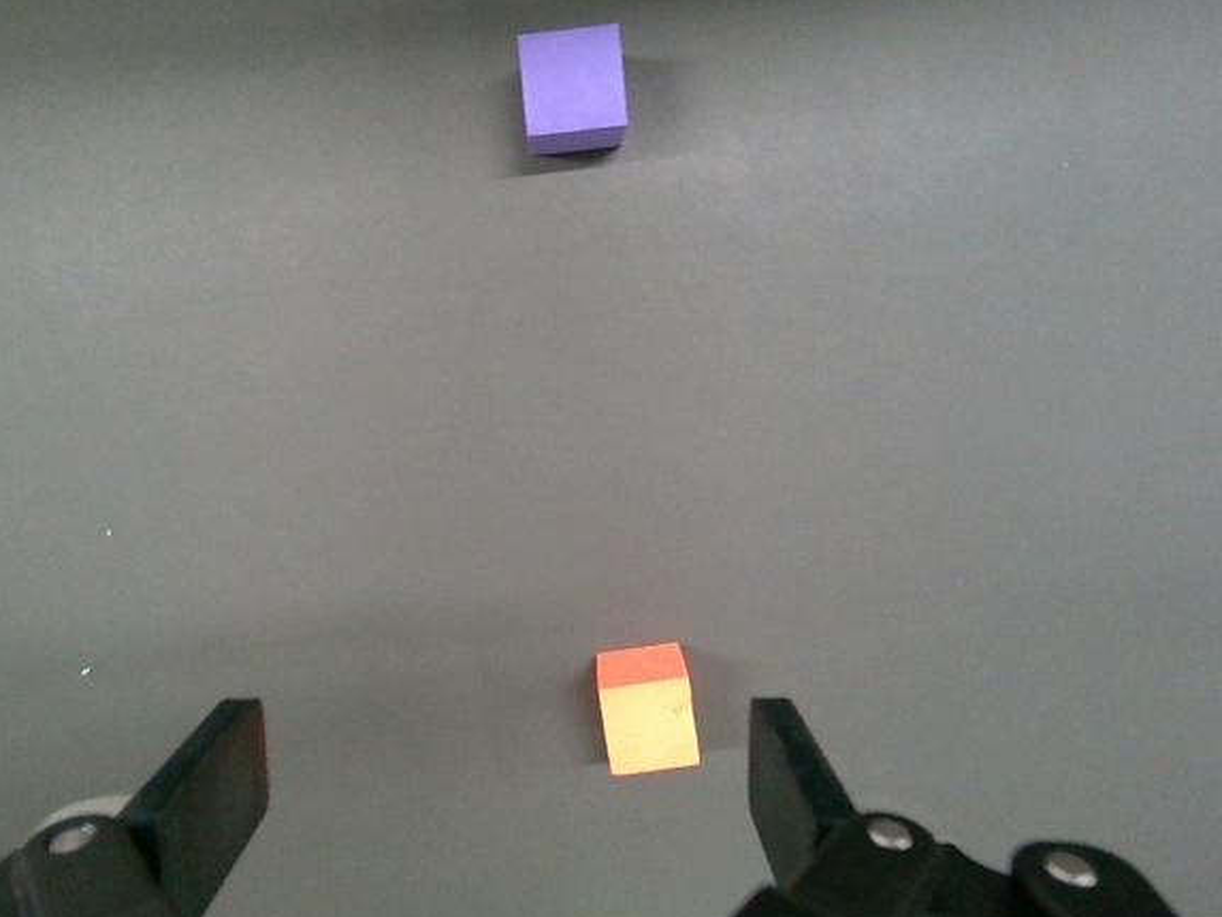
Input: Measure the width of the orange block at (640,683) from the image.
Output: approximately 6.0 cm
